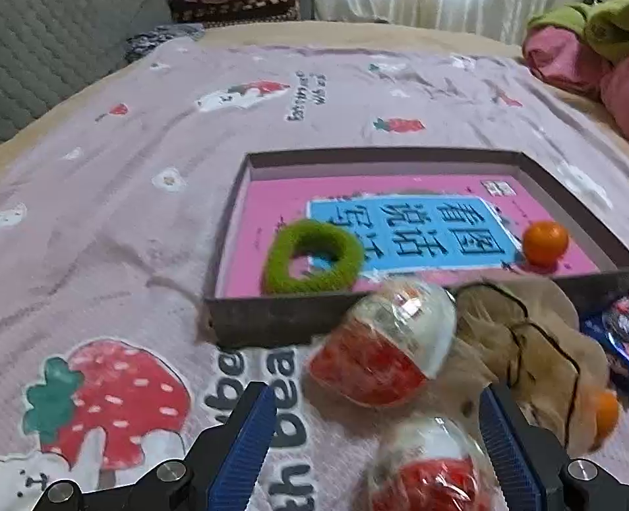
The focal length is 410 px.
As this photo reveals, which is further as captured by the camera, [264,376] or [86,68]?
[86,68]

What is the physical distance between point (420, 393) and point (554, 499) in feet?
0.42

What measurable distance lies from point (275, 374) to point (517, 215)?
0.27 meters

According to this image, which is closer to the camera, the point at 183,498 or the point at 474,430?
the point at 183,498

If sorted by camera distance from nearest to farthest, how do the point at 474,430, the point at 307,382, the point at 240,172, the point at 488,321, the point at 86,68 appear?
the point at 474,430 < the point at 488,321 < the point at 307,382 < the point at 240,172 < the point at 86,68

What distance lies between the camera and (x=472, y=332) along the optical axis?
197 millimetres

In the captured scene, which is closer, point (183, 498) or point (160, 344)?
point (183, 498)

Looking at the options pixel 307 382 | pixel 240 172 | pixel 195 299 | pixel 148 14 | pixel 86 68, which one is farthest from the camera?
pixel 148 14

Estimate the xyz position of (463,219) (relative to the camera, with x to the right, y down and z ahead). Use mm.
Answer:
(129, -32, 339)

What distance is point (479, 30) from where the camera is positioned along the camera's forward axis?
250.0cm

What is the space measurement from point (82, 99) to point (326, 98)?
1.775 feet

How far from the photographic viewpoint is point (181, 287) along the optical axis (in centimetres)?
28.7

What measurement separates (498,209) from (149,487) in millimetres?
366

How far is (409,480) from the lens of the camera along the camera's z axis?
129 millimetres

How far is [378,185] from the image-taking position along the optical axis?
39.7 centimetres

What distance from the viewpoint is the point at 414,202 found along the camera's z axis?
1.199ft

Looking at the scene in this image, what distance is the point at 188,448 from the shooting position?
18.0cm

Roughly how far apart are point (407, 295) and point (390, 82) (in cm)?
62.5

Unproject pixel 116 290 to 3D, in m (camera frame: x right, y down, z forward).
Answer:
(-0.153, 0.024, 0.285)

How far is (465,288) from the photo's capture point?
0.662ft

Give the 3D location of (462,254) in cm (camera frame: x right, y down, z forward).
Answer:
(11.3, -0.1, 29.7)

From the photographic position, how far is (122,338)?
23.8 centimetres
